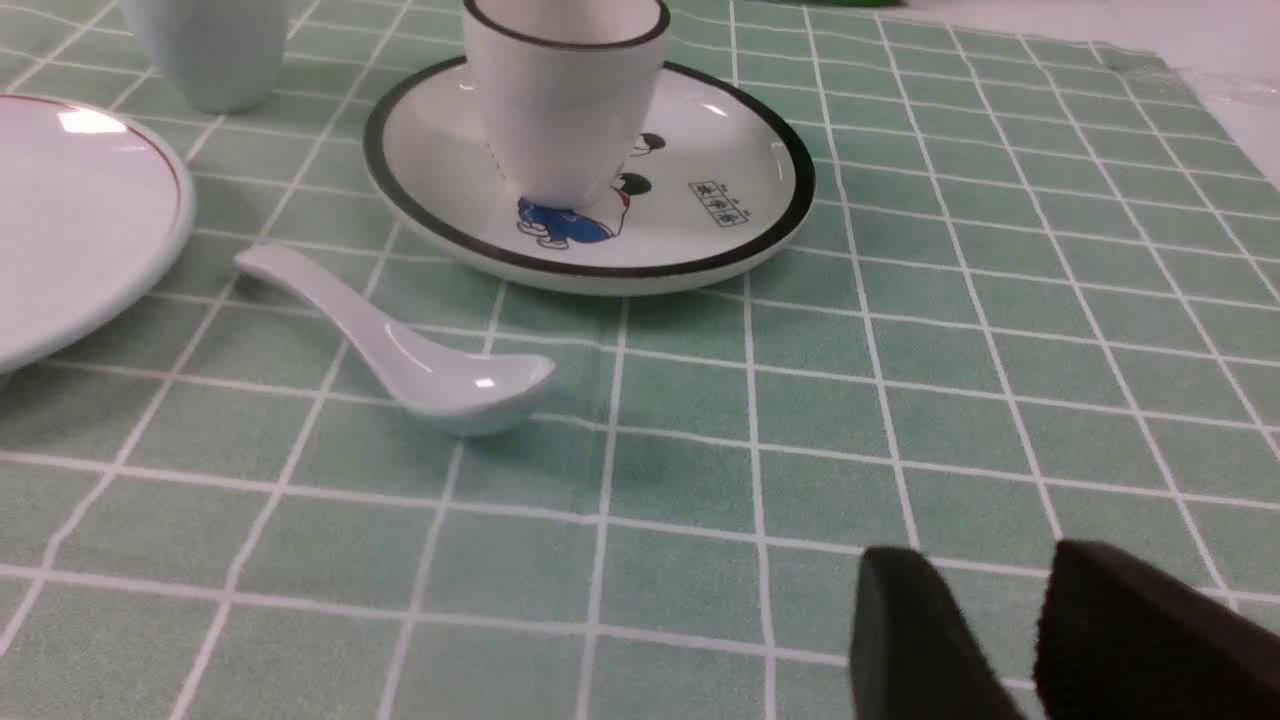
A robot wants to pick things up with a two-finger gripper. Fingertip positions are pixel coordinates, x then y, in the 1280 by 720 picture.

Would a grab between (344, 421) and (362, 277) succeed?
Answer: Yes

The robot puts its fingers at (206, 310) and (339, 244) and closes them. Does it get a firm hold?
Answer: No

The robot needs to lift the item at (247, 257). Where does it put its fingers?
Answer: [[322, 389], [422, 323]]

